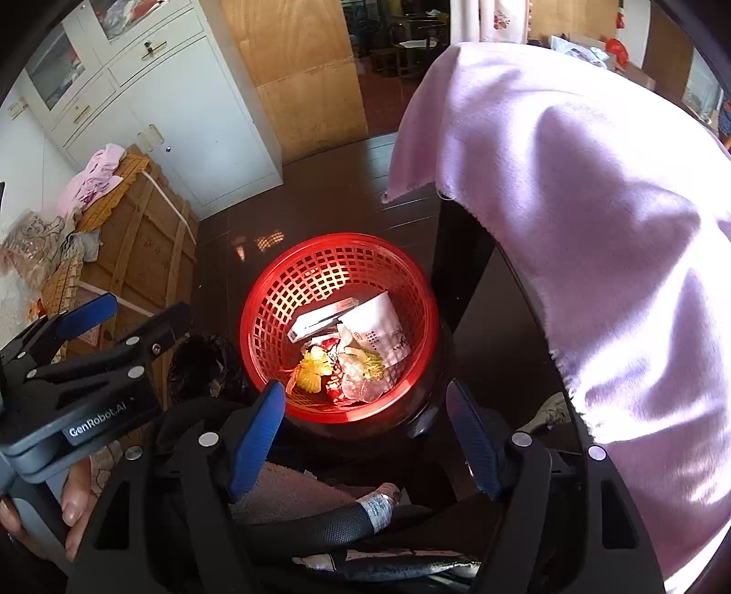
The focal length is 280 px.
depth to the spot at pixel column 471, row 326 (millimeters)	832
depth reading for the spot at pixel column 322, row 197 (millimeters)	1171
estimated depth of the spot at pixel column 228, row 392 (millimeters)	675
the spot at pixel column 504, row 459 range from camera (millimeters)	67
range to the spot at pixel column 251, row 516 (millimeters)	204
measured depth of the spot at pixel column 425, row 84 (millimeters)	190
